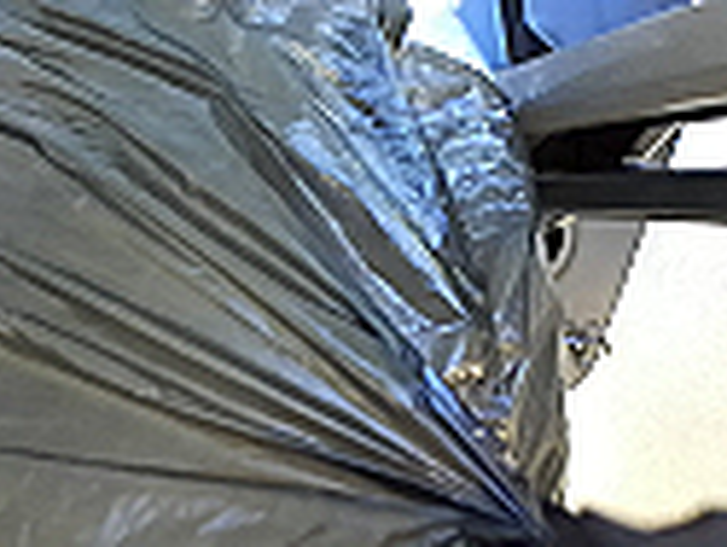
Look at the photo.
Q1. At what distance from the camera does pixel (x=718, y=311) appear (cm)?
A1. Estimated at 111.9 cm.

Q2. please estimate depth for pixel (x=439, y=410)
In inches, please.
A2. Maybe 4.6 in.

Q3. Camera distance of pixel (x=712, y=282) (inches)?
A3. Its depth is about 43.1 in.

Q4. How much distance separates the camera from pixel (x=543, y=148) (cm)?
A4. I'd say 19.1 cm.

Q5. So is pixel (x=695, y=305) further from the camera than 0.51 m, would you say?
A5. yes

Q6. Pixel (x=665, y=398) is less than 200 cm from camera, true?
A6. yes

